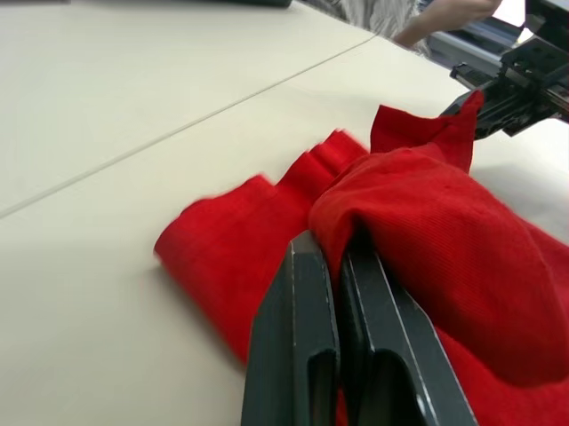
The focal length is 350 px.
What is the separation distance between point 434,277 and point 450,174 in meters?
0.03

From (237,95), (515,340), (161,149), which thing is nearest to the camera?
(515,340)

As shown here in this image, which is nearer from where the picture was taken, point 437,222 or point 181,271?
point 437,222

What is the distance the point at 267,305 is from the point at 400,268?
0.086ft

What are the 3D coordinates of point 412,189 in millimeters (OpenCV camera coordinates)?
(29, -5, 80)

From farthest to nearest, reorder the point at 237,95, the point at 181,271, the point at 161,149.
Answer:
the point at 237,95
the point at 161,149
the point at 181,271

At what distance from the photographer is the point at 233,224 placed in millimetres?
159

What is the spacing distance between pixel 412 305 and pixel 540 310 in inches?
1.00

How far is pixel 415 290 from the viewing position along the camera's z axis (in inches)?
2.62

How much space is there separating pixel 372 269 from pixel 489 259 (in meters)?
0.02

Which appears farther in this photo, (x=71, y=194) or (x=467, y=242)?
(x=71, y=194)

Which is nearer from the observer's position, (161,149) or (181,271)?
(181,271)

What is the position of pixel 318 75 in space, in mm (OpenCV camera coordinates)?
(32, -131, 335)

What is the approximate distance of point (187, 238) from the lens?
145 mm

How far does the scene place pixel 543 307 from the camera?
0.07 meters

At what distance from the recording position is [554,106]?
22.3 cm

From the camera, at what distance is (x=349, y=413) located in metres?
0.06

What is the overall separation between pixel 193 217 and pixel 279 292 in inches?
3.83

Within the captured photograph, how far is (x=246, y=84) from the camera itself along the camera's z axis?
0.904 feet

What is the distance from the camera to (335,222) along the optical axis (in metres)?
0.07

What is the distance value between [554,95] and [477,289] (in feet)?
0.72

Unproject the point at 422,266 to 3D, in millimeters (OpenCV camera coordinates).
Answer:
(26, 10, 66)

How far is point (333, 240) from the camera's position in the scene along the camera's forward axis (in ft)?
0.23
